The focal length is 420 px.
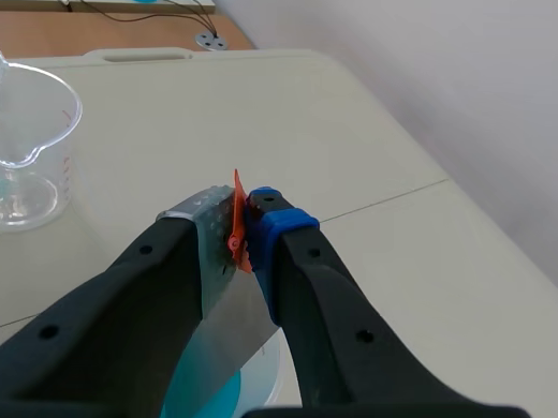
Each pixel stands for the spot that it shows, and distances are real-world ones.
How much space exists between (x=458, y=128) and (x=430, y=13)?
176 mm

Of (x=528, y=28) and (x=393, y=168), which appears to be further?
(x=528, y=28)

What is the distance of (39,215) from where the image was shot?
291 millimetres

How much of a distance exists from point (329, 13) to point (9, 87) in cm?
62.5

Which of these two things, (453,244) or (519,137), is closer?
(453,244)

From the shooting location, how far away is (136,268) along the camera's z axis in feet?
0.270

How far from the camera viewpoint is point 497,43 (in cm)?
54.3

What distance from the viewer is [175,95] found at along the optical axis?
0.435m

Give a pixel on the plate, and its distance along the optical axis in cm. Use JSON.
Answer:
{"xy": [265, 376], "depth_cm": 20.7}

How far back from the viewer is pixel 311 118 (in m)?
0.482

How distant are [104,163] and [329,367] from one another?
33.5 cm

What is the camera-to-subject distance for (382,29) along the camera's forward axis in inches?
26.83

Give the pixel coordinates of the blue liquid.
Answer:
[201,412]

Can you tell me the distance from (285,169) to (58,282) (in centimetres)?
22.2

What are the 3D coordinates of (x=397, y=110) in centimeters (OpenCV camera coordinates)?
(20.0, -16.6, 70.1)

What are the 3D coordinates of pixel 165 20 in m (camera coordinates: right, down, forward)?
(-0.253, -0.421, 0.921)

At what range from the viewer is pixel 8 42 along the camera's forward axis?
724 mm

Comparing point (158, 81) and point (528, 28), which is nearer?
point (158, 81)

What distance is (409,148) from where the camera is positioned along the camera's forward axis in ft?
1.645
